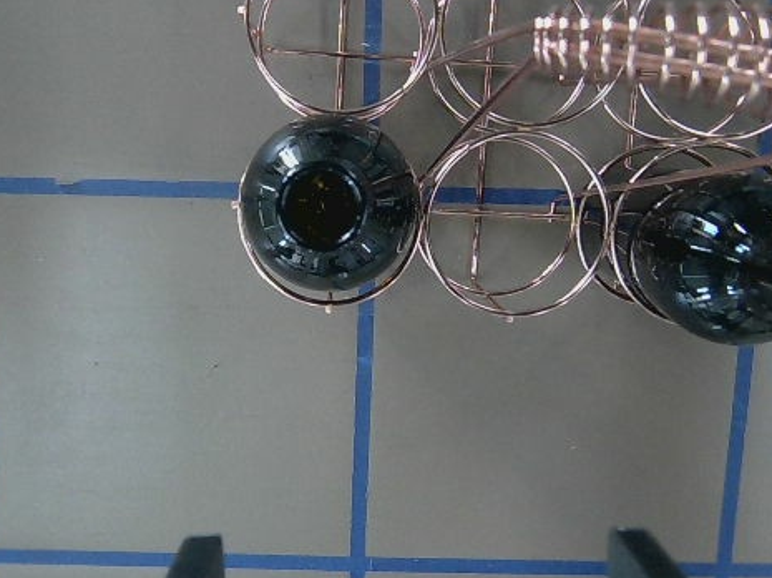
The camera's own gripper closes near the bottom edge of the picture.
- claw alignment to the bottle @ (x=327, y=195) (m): left: 0.02, up: 0.08
